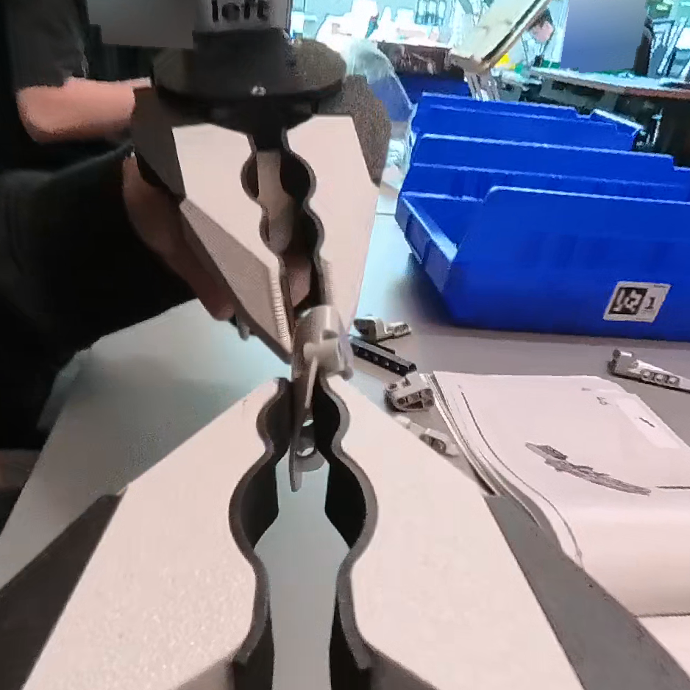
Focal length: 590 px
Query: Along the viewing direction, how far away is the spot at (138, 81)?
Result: Roughly 1066 mm
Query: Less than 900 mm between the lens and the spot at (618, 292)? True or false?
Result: True
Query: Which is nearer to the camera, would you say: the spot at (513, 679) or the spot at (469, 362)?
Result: The spot at (513, 679)
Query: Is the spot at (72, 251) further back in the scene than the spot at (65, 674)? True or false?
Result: True
